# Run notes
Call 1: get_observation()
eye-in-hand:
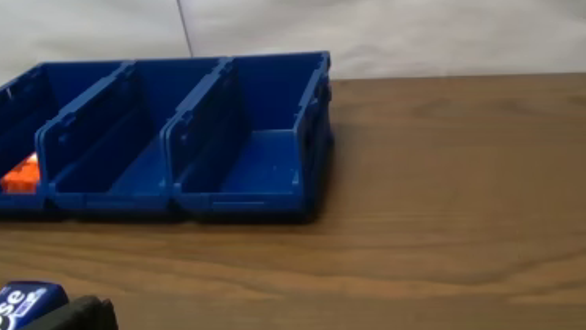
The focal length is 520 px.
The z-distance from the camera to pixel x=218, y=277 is 14.3 in.
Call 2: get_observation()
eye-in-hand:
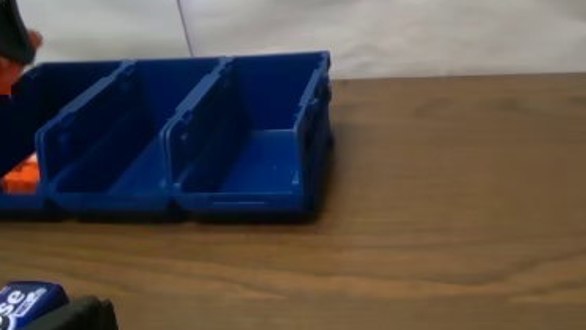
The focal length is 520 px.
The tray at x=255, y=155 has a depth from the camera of 19.2 in.
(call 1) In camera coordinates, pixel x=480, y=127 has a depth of 19.0 in.
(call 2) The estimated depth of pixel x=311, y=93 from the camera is 15.6 in.
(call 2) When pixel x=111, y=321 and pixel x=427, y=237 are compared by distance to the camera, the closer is pixel x=111, y=321.
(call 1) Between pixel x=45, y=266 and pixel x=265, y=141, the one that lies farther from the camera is pixel x=265, y=141.
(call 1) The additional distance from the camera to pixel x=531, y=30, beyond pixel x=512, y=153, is 3.8 in.
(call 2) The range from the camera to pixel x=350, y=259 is 14.0 in.
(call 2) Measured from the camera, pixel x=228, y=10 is 23.6 in away.
